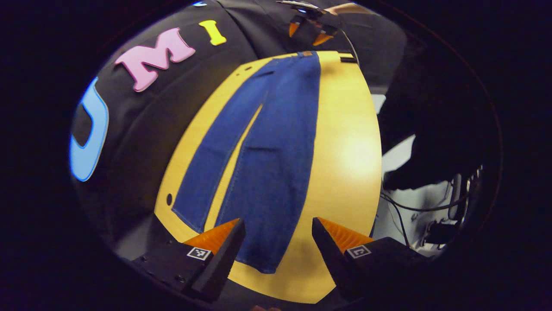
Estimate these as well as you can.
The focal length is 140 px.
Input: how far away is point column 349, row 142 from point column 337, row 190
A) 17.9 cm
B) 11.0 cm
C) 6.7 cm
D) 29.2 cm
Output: B) 11.0 cm
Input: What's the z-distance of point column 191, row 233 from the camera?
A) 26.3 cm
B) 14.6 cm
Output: A) 26.3 cm
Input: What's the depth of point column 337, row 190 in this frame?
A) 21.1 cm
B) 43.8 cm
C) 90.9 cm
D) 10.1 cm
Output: A) 21.1 cm
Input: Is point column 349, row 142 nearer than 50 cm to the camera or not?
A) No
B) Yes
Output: B) Yes
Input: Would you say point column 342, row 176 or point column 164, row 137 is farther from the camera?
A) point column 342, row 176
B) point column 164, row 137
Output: B) point column 164, row 137
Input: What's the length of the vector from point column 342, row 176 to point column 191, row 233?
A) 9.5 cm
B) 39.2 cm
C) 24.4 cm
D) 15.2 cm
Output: B) 39.2 cm
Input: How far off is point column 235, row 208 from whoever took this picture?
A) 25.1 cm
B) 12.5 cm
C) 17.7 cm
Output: A) 25.1 cm
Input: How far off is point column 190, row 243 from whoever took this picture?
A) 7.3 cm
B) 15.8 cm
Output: A) 7.3 cm
